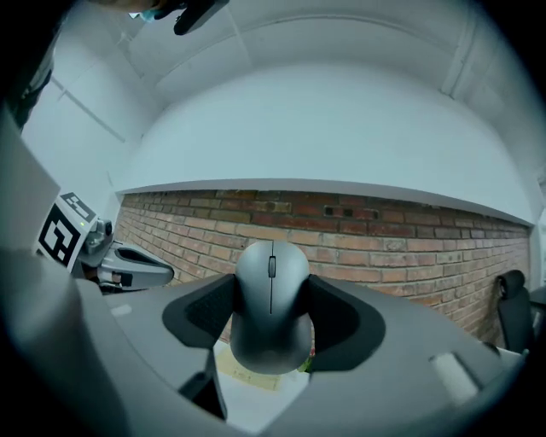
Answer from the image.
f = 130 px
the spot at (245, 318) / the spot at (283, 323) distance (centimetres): 2.8
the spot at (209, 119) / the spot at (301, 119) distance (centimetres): 61.9
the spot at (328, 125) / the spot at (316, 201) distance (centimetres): 33.1
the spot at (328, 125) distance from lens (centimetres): 45.2
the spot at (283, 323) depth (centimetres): 7.5
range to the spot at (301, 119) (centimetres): 49.4
